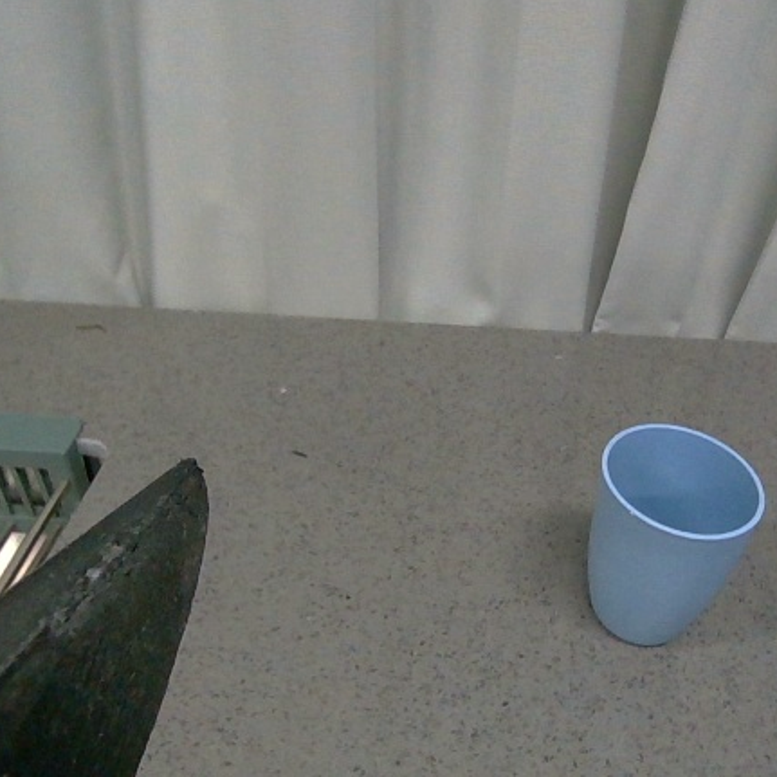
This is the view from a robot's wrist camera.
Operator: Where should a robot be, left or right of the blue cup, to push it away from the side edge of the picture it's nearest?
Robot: Right
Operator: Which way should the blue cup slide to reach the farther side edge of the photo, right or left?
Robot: Left
